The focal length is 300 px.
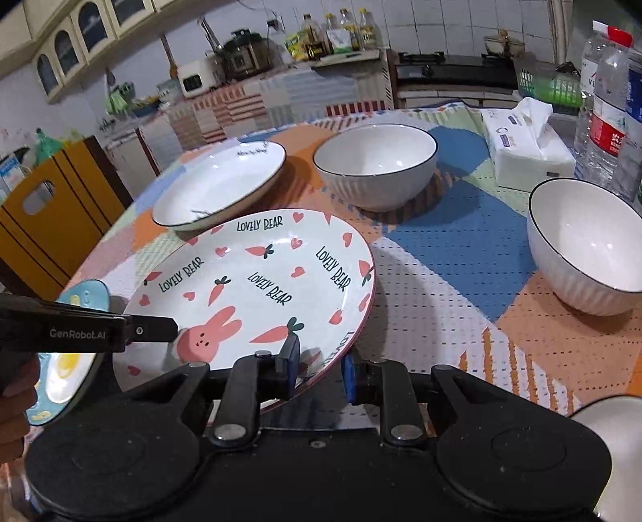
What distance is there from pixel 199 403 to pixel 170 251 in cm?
31.3

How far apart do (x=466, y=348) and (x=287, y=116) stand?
4.255 ft

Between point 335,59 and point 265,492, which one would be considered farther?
point 335,59

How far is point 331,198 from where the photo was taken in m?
0.321

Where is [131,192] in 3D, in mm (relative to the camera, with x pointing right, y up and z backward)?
(-1281, 579, -1676)

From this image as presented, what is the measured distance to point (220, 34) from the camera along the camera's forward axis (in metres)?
1.207

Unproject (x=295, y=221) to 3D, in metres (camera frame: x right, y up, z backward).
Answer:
(-0.019, 0.044, -0.233)

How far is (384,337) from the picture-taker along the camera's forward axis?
0.195 metres

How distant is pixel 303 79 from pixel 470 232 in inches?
44.96

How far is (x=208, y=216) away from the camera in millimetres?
301

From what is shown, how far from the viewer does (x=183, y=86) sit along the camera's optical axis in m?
1.258

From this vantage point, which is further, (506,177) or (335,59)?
(335,59)

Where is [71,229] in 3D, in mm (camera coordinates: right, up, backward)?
(-578, 114, -510)

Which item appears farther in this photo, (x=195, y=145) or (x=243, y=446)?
(x=195, y=145)

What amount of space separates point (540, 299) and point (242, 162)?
1.389ft

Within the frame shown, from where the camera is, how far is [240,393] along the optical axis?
0.237 feet

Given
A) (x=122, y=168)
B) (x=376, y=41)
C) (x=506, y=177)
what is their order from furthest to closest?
(x=122, y=168) > (x=376, y=41) > (x=506, y=177)

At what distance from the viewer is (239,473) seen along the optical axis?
45 mm

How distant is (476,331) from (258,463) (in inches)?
6.86

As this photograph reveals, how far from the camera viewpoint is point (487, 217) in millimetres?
244

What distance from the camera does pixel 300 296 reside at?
0.657 ft

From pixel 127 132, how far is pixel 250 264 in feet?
5.991

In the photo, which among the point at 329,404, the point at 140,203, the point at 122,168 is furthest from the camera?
the point at 122,168
